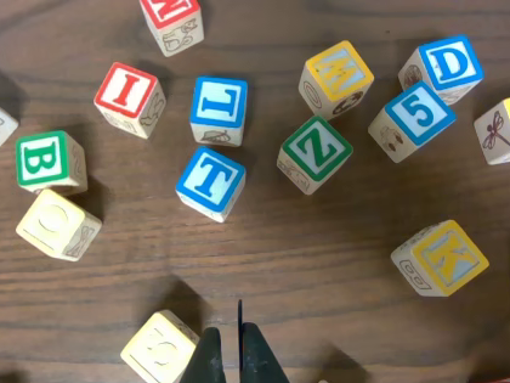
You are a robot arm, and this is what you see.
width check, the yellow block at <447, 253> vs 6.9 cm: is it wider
no
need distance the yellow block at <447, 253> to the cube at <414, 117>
approx. 7.7 cm
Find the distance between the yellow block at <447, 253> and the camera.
approx. 20.5 cm
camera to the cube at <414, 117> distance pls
approx. 22.0 cm
